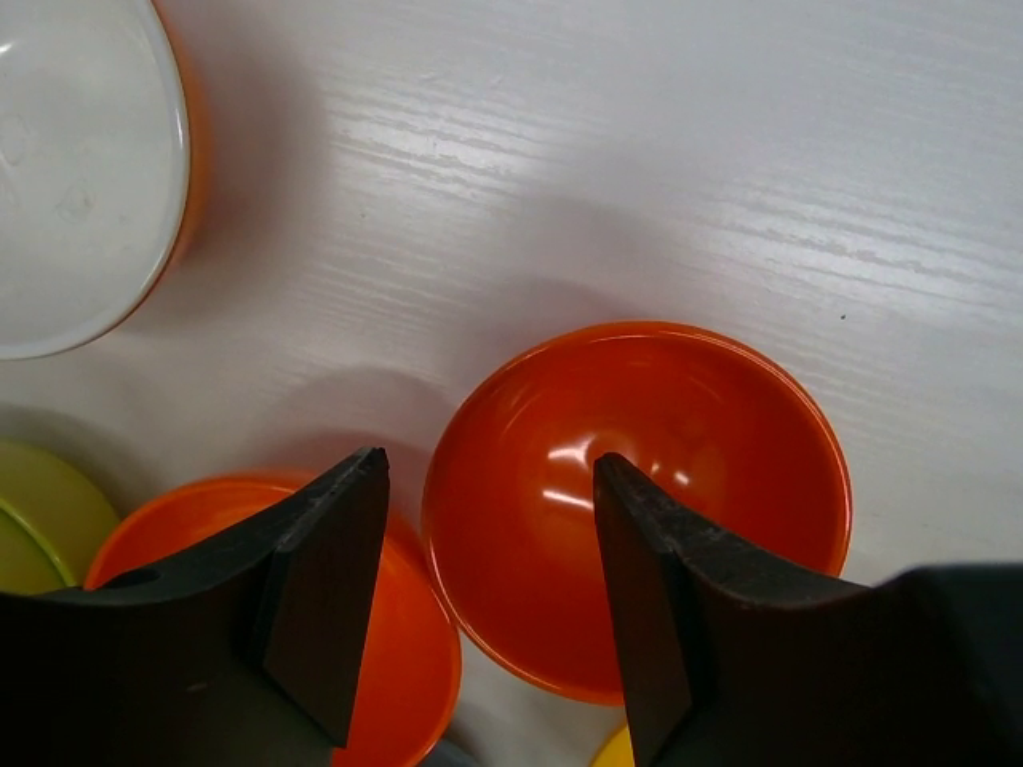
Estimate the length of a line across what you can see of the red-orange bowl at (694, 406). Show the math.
Real size ≈ 10.8 cm
Edges: (446, 602), (803, 390)
Size in the image = √((803 - 446)² + (602 - 390)²) = 415 px
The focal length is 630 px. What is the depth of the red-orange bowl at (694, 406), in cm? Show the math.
Depth = focal length · real size / size in the image = 630 · 10.8 / 415 = 16.4 cm
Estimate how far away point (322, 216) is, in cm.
19.9
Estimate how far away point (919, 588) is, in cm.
3.9
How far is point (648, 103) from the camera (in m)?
0.183
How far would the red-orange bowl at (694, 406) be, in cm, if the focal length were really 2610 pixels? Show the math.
Depth = focal length · real size / size in the image = 2610 · 10.8 / 415 = 67.9 cm
